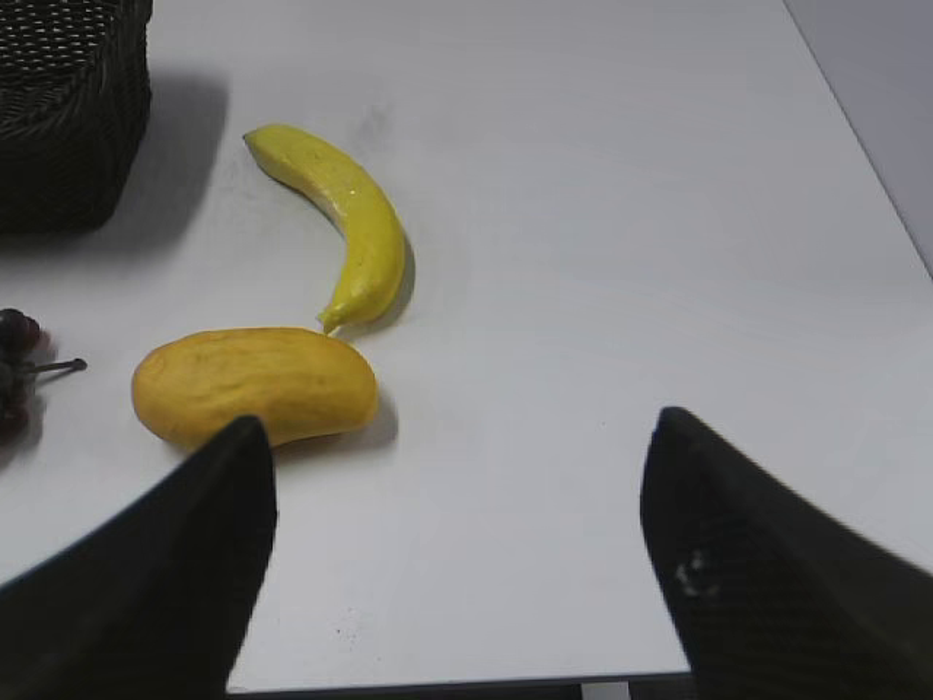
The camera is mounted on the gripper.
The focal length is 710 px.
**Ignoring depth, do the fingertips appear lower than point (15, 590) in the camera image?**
No.

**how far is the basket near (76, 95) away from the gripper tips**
That's about 13.4 inches.

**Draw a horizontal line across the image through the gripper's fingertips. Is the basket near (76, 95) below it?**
No.

